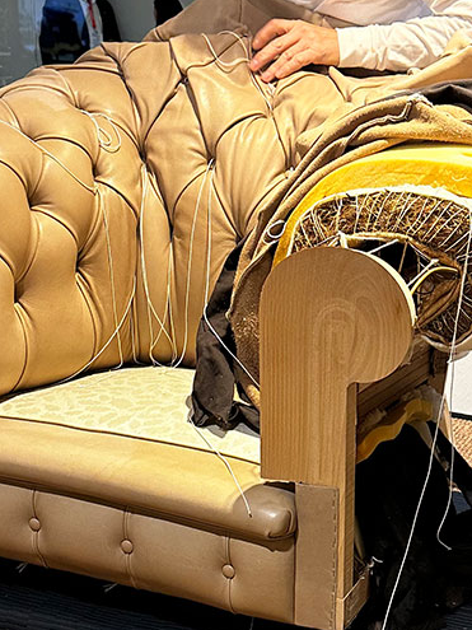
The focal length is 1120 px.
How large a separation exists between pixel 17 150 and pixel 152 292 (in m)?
0.32

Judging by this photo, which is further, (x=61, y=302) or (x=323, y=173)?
(x=61, y=302)

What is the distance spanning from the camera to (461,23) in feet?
5.97

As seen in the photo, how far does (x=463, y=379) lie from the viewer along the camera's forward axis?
3.29 metres

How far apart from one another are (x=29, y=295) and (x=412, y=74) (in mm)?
658

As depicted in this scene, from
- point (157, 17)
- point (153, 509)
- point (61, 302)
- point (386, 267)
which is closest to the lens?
point (386, 267)

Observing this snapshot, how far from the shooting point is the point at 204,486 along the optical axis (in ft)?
4.44

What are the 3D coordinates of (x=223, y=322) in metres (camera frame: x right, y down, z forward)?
(-0.02, 0.01, 1.60)

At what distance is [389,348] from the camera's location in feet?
3.90

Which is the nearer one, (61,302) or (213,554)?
(213,554)

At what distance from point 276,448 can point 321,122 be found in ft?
2.25

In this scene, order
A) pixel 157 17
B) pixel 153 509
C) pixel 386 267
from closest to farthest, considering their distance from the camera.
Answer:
1. pixel 386 267
2. pixel 153 509
3. pixel 157 17

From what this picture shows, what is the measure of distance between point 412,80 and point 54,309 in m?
0.62

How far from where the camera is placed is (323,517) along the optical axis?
1.30 meters

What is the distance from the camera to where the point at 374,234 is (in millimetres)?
1263

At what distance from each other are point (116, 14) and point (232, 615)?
3368 mm

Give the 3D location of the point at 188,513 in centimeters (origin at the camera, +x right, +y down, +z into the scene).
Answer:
(-6, 24, 136)

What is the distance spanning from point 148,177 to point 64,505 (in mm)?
614

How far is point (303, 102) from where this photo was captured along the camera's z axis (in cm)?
180

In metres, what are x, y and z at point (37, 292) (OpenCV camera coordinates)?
(-0.29, -0.03, 1.65)

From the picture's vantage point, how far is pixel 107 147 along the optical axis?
1808mm

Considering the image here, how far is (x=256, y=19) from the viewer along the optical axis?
194 cm
